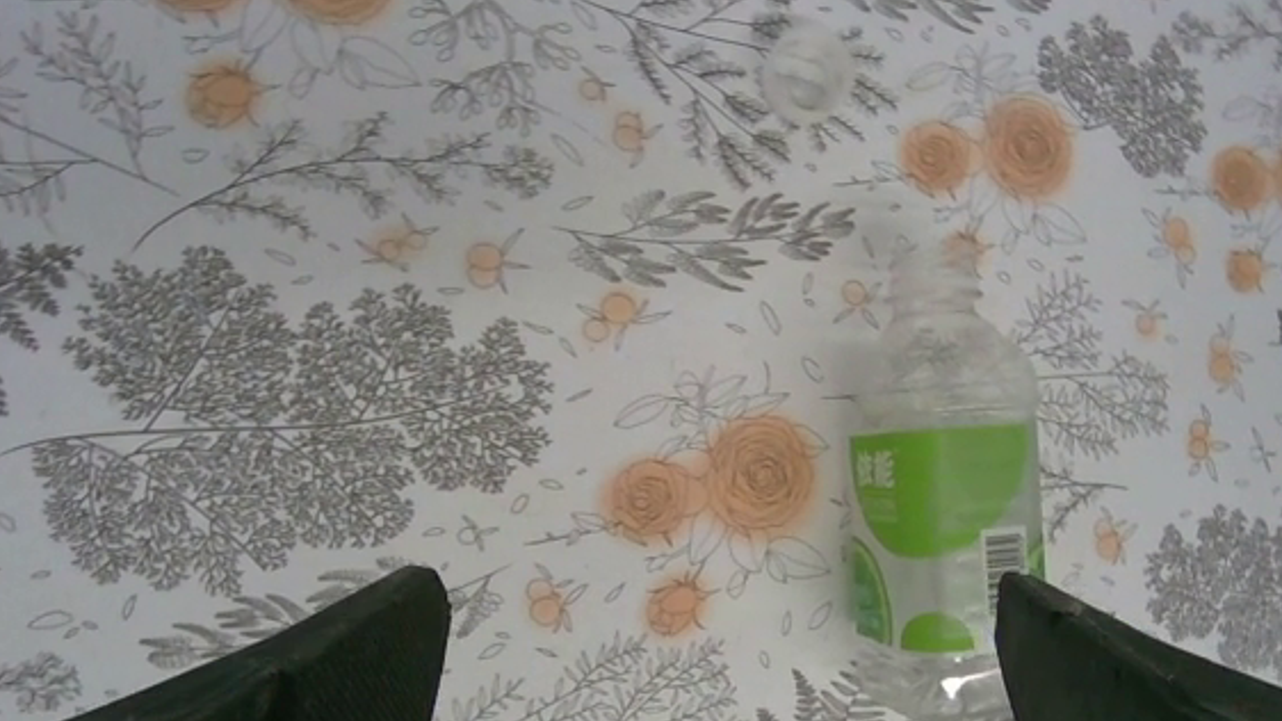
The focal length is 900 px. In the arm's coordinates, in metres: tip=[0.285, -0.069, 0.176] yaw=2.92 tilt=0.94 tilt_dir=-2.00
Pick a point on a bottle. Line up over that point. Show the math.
Bottle: pixel (943, 441)
Going straight down, the gripper lands at: (589, 551)
Offset right in the image ≈ 0.104 m
Offset up in the image ≈ 0.037 m
Image right, in the arm's axes = (cos(yaw), sin(yaw)) = (cos(2.92), sin(2.92)) = (-0.976, 0.220)
Image up, in the arm's axes = (-sin(yaw), cos(yaw)) = (-0.220, -0.976)
Move = offset right × image right + offset up × image up = 0.104 × (-0.976, 0.220) + 0.037 × (-0.220, -0.976) = (-0.110, -0.013) m
Goal = tip + move = (0.285, -0.069) + (-0.110, -0.013) = (0.175, -0.082) m
Distance to move = √((-0.110)² + (-0.013)²) = 0.111 m
Lined up before moving (within 0.02 m)? 0.111 ≥ 0.02, so no
